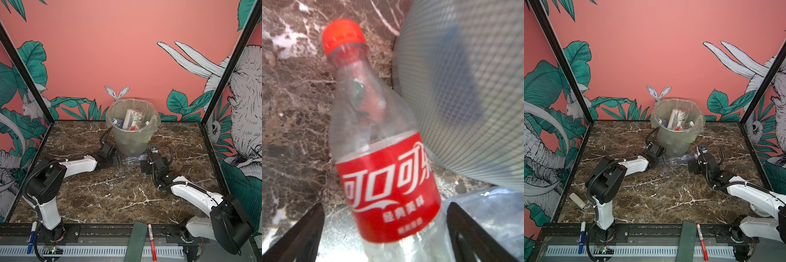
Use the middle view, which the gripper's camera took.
Ignoring sideways offset, the bin seen at [507, 91] is ahead of the fingertips along the approach axis by 0.3 inches.
The TCP must translate sideways to align with the bin seen at [507, 91], by 2.4 inches right.
